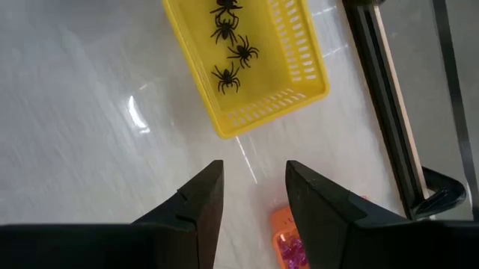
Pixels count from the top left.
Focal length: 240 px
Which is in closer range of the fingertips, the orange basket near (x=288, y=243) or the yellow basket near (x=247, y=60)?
yellow basket
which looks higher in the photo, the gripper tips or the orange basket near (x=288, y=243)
the gripper tips
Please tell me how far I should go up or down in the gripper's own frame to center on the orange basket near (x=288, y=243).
187 mm down
